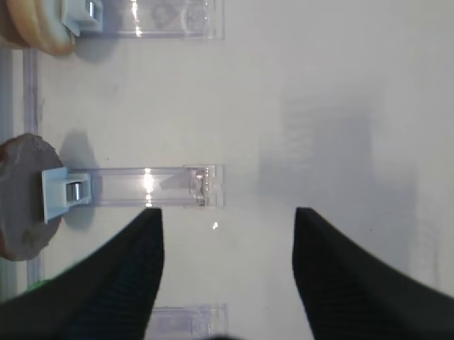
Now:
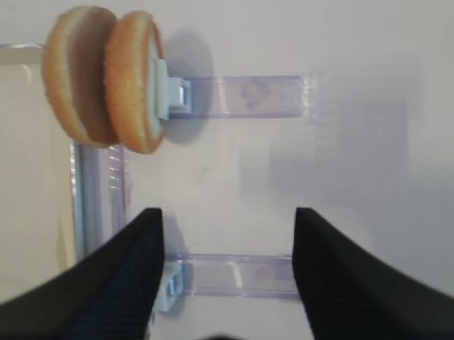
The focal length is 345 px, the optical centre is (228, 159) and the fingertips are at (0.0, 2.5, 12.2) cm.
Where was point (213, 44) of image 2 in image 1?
out of view
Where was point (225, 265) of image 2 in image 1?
[133, 177]
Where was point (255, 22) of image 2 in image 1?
out of view
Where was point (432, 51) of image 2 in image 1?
out of view
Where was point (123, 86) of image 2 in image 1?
out of view
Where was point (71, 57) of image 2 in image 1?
out of view
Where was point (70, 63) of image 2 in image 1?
out of view
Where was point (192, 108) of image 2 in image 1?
[104, 27]
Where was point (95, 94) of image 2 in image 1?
out of view
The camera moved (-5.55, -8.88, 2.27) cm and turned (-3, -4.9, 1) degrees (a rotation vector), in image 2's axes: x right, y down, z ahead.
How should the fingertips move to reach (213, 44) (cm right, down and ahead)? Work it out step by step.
Match in image 1: out of view, so can't triangulate
Depth by eye: about 28.1 cm
Right of the camera = (x - centre x) * depth / focal length = (213 - 228) * 28.1 / 345 = -1.2 cm
Down from the camera = (y - centre y) * depth / focal length = (44 - 159) * 28.1 / 345 = -9.4 cm
From the fingertips = (right, down, depth) - fingertips = (-1.2, -9.4, 28.1) - (0.0, 2.5, 12.2) = (-1.2, -11.9, 15.9) cm
Would closing now pinch that exact spot? no
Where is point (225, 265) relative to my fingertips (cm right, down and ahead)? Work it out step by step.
Match in image 1: (133, 177)
Lens distortion: small
With the camera's turn undone = (133, 177) rotated by (3, 4.9, -1) degrees = (164, 160)
Parallax in y = 160 - 265 = -105 px
Pixels from centre = 160 - 159 = 1 px
Depth = (focal length * move down - pixels from centre * move ahead) / parallax = (345 * (-8.88) - 1 * 2.27) / (-105) = (-3063.6 - 2.27) / (-105) = -3065.87 / (-105) = 29.2 cm
Right of the camera = (x - centre x) * depth / focal length = (225 - 228) * 29.2 / 345 = -0.3 cm
Down from the camera = (y - centre y) * depth / focal length = (265 - 159) * 29.2 / 345 = 9.0 cm
From the fingertips = (right, down, depth) - fingertips = (-0.3, 9.0, 29.2) - (0.0, 2.5, 12.2) = (-0.3, 6.5, 17.0) cm
Would closing now pinch that exact spot? no
